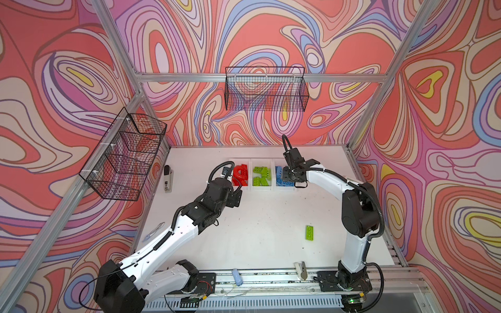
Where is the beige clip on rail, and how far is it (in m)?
(302, 273), 0.752 m
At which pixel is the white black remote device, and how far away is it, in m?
(168, 173), 1.040 m
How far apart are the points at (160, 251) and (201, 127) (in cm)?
85.4
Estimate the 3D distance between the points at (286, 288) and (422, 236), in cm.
57.1
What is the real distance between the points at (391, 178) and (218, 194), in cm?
83.7
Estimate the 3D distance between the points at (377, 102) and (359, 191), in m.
0.719
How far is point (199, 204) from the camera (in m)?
0.565
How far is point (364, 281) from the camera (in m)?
0.747
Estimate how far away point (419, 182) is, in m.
0.755
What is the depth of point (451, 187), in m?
0.642
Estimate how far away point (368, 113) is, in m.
1.081
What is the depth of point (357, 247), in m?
0.573
